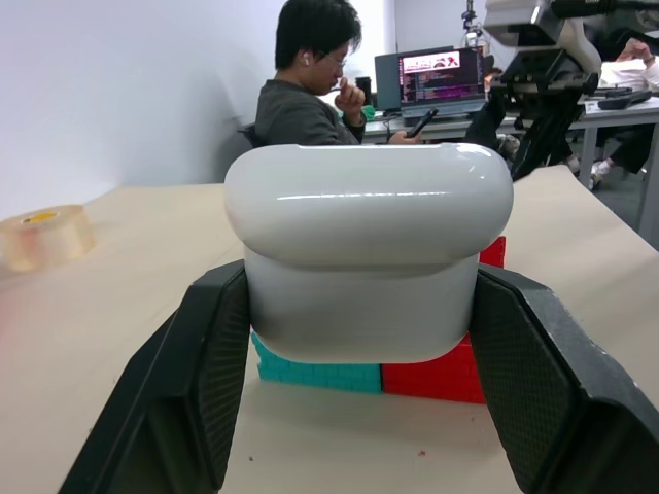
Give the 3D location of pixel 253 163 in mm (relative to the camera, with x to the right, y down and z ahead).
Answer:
(-14, -17, 79)

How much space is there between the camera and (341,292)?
83mm

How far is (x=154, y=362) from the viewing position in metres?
0.063

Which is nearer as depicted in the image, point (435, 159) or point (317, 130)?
point (435, 159)

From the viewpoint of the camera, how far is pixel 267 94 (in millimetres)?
1074

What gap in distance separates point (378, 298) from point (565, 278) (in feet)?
1.002

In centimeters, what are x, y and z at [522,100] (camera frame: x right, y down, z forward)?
(14.5, -10.9, 29.8)

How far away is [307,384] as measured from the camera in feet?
0.803

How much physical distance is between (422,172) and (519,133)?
30.7 centimetres

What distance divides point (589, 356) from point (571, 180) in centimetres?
59.0

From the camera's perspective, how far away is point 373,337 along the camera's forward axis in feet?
0.284

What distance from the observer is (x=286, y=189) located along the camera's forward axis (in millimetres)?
74

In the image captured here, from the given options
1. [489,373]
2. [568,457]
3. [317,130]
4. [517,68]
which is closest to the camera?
[568,457]

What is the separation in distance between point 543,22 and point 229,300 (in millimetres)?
275

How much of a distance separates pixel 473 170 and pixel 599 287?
0.995 ft

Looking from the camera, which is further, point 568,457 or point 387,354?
point 387,354

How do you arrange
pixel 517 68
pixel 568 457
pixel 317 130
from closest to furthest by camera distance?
pixel 568 457 < pixel 517 68 < pixel 317 130

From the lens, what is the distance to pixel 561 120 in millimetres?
298

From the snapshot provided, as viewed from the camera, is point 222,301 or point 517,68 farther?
point 517,68

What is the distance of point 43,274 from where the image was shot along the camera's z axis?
1.591 feet

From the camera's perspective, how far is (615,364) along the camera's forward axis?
6.0 centimetres

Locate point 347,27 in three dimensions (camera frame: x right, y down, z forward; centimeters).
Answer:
(5.5, -56.3, 103.2)

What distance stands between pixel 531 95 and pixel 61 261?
0.555 metres
